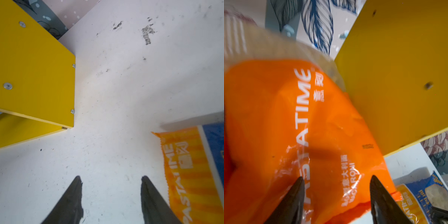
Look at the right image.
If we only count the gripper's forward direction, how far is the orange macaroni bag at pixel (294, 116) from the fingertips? 0.030 m.
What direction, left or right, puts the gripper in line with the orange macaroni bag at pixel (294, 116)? Left, as far as I can tell.
